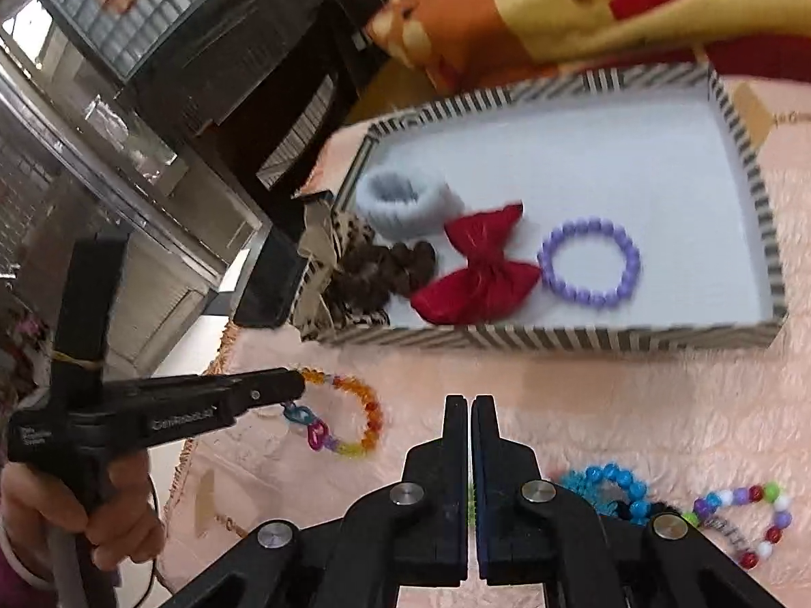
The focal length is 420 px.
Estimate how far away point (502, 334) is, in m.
0.232
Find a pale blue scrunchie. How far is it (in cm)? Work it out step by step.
Pixel: (399, 203)
Endpoints: (355, 201), (461, 209)
Apparent span = sqrt((461 - 355)**2 + (209 - 201)**2) = 106 px
Physical span ~ 8.2 cm
Depth = focal length * physical span / apparent span = 420 * 8.2 / 106 = 32.5 cm
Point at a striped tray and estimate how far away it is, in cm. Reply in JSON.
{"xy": [645, 148], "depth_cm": 28.5}
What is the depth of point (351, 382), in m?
0.291
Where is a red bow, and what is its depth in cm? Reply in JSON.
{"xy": [482, 293], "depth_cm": 25.6}
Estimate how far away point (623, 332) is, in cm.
19.8
